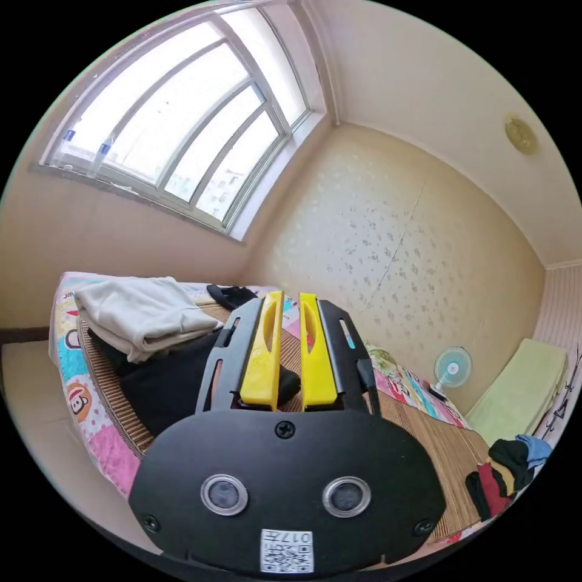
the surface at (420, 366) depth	1.38 meters
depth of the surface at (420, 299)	1.40 meters
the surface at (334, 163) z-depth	1.58 meters
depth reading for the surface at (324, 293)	1.64 meters
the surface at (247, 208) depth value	1.36 meters
